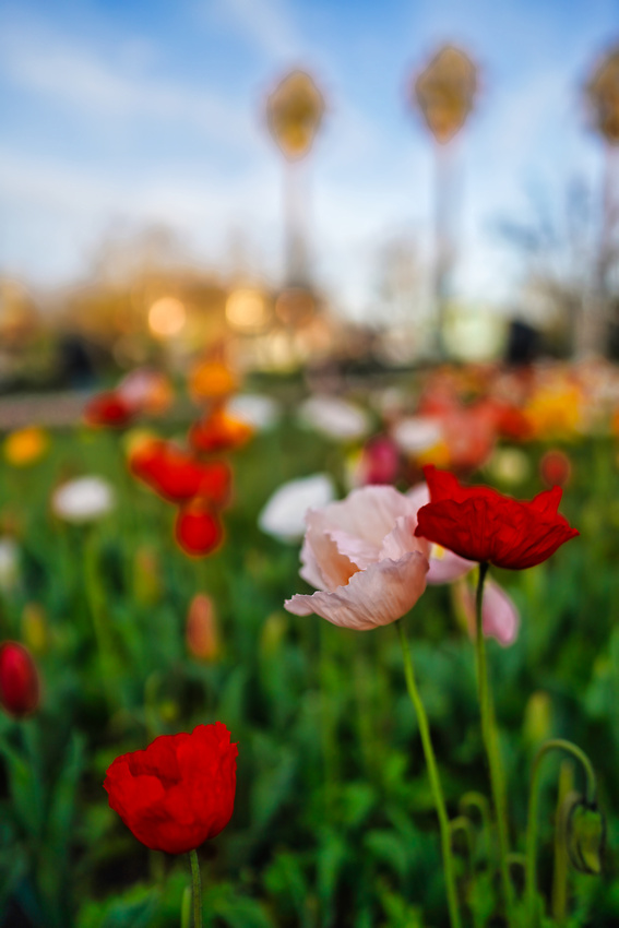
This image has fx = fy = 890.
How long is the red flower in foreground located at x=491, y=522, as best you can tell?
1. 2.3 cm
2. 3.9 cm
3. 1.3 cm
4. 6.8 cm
4. 6.8 cm
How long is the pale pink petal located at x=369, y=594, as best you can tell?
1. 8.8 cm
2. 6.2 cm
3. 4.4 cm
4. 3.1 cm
2. 6.2 cm
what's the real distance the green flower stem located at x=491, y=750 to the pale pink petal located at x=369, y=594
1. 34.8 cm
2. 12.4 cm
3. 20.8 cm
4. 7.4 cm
2. 12.4 cm
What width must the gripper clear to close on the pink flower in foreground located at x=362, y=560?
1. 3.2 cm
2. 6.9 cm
2. 6.9 cm
